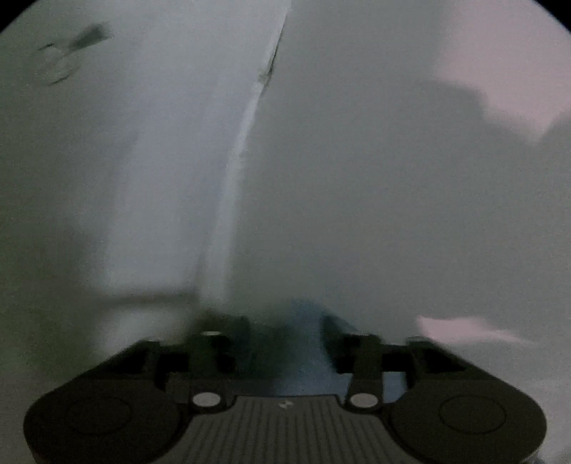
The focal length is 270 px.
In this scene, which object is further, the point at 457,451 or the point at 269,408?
the point at 269,408

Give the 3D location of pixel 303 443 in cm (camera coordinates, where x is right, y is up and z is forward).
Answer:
(0.4, -4.0, 4.7)

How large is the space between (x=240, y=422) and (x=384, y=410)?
0.04m

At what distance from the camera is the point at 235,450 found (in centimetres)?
4.4

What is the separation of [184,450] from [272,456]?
1.9 centimetres

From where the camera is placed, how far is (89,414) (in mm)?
43

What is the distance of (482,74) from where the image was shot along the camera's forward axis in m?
0.18

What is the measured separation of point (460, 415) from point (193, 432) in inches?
2.52

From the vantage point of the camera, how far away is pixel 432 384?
6.1 centimetres

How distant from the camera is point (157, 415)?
50mm

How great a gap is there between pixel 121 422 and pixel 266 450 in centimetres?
3.5

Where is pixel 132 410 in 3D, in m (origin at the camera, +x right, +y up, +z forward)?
(-0.038, -0.038, 0.050)

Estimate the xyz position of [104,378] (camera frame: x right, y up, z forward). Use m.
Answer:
(-0.054, -0.036, 0.059)

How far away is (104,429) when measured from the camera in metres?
0.04

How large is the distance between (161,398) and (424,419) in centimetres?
6.6

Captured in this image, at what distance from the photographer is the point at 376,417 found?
53 mm

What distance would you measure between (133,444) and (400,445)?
0.06 meters

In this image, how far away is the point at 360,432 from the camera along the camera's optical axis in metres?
0.05

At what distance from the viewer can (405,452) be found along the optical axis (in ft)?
0.14
